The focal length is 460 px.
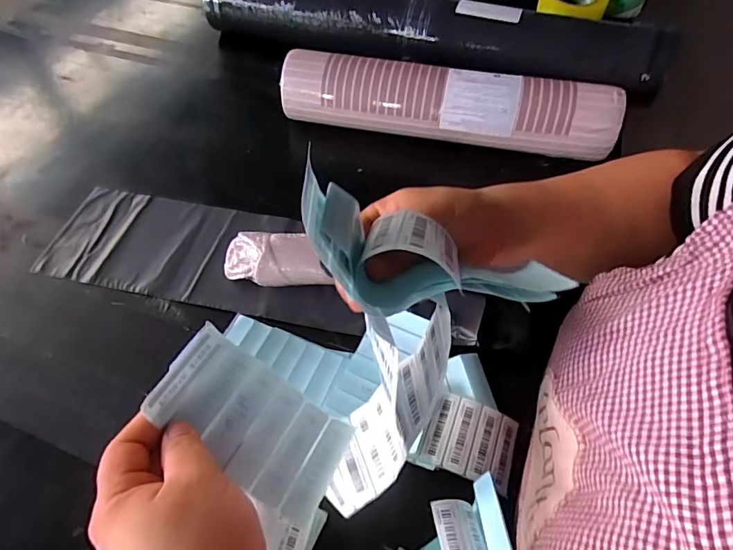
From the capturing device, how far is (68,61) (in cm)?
82.2

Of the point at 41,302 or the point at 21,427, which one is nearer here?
the point at 21,427

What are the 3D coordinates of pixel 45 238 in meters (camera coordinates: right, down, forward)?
(-0.424, -0.048, 0.607)

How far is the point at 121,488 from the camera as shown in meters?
0.235

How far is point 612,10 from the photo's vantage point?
897 mm

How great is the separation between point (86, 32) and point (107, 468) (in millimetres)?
937

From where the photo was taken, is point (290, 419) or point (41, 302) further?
point (41, 302)

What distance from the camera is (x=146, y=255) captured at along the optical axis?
1.919ft

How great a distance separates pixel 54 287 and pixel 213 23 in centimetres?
57.6

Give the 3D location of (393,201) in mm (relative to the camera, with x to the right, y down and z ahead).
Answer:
(20, -53, 331)

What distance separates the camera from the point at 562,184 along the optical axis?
0.369m

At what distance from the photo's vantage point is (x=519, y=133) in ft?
2.071

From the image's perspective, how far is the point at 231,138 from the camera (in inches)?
28.65

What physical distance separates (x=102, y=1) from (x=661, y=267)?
3.776ft

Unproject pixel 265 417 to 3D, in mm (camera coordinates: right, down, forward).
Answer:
(-69, 96, 310)

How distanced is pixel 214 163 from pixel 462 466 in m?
0.539

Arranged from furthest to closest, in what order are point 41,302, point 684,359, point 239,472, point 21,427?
point 41,302
point 21,427
point 239,472
point 684,359

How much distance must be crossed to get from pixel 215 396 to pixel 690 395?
0.857 ft

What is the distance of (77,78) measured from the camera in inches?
31.19

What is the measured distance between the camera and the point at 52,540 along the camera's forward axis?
40.9 centimetres

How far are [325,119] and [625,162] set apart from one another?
43.9 cm

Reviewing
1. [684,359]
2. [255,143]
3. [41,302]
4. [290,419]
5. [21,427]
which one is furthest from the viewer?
[255,143]
